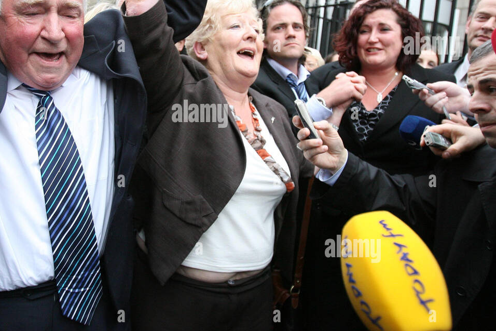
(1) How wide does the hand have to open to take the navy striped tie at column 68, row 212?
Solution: 0.09 meters, roughly.
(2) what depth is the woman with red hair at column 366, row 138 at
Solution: It's 1.72 meters away.
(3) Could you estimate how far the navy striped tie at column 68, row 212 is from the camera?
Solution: I'd say 1.11 meters.
